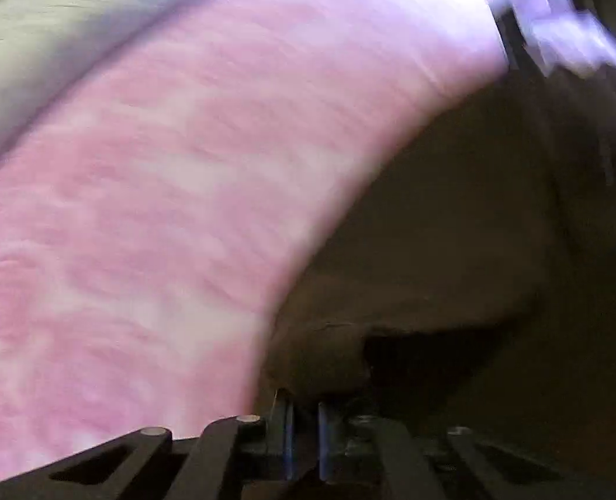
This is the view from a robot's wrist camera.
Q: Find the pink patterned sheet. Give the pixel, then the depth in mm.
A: x=112, y=247, 282 millimeters
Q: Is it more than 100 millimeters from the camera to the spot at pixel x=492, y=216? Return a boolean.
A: true
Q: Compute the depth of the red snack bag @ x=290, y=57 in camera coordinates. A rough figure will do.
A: not found
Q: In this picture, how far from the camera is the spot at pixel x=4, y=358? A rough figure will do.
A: 240 millimeters
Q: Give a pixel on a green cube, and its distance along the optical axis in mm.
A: no green cube in view
